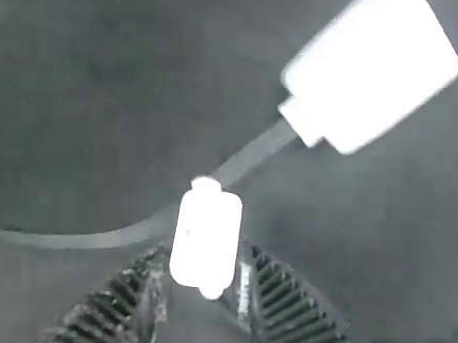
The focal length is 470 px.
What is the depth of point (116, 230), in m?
0.190
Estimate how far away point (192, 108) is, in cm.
17.6
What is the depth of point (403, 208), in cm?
19.5
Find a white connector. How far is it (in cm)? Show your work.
Position in the image: (383, 56)
Edge pixels: (328, 24), (401, 120)
Apparent span = sqrt((401 - 328)^2 + (120 - 24)^2) = 121 px
Physical span ≈ 4.3 cm
Distance = focal length * physical span / apparent span = 470 * 4.3 / 121 = 16.7 cm
